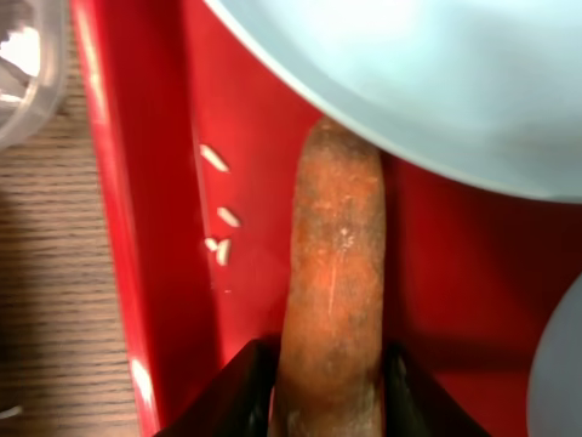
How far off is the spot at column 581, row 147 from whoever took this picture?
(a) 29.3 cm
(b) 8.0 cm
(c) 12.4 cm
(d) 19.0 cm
(b) 8.0 cm
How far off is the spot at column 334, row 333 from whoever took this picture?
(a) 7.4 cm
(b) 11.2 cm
(a) 7.4 cm
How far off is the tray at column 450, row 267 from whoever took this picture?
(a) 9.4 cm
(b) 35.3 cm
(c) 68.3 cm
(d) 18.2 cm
(a) 9.4 cm
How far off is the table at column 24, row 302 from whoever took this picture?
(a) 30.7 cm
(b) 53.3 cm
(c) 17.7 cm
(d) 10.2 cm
(d) 10.2 cm
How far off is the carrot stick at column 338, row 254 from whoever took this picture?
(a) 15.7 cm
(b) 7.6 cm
(b) 7.6 cm
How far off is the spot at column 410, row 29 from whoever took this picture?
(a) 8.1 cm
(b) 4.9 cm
(a) 8.1 cm
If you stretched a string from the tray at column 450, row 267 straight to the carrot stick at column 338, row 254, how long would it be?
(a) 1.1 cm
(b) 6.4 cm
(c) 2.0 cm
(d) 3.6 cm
(d) 3.6 cm
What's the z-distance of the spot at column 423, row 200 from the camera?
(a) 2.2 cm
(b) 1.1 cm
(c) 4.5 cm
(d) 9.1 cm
(d) 9.1 cm
